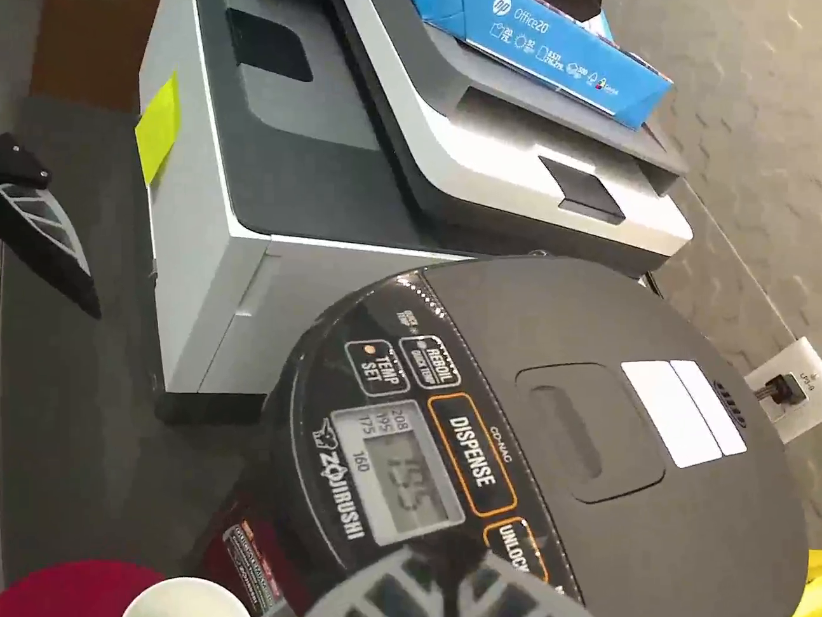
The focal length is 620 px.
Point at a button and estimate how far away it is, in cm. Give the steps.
Location: (470, 447)
Opposite edges: (447, 395), (498, 513)
Span in the image = sqrt((498 - 447)**2 + (513 - 395)**2) = 129 px
Physical span ~ 4.4 cm
Distance = focal length * physical span / span in the image = 620 * 4.4 / 129 = 21.1 cm
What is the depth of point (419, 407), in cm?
20.6
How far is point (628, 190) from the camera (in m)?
0.501
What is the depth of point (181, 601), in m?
0.354
